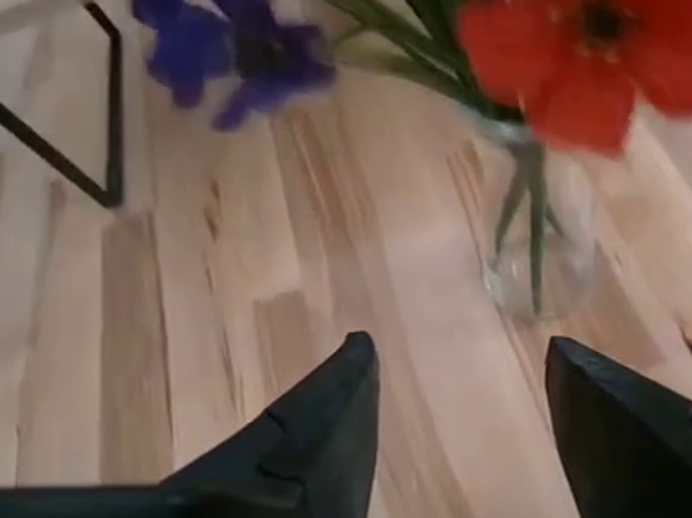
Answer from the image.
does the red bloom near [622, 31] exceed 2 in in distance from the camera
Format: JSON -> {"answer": true}
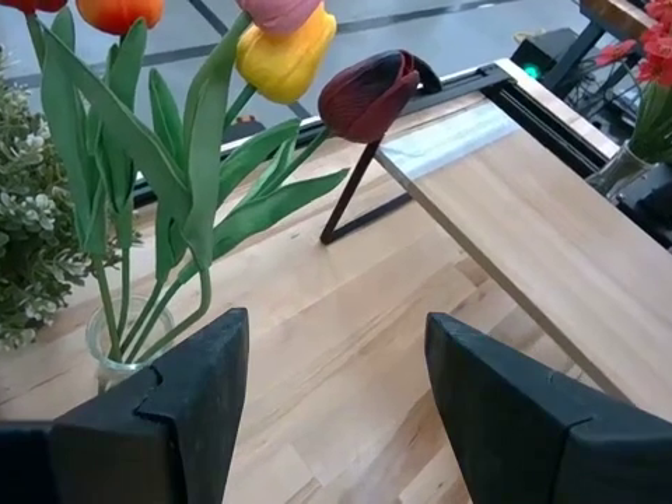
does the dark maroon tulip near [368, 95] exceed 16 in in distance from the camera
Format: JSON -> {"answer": false}
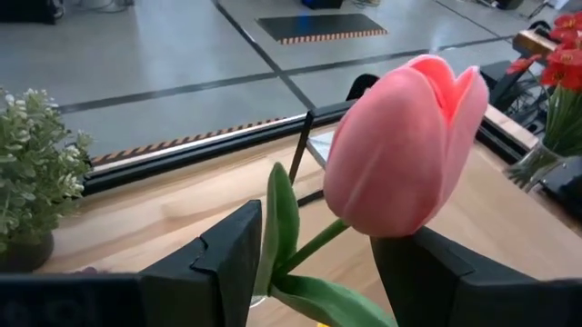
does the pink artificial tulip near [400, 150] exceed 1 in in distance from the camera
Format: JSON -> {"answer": true}
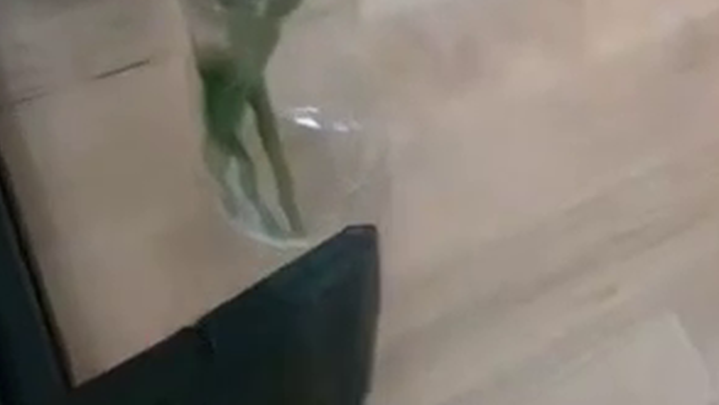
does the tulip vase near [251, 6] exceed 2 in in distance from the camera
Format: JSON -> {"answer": true}
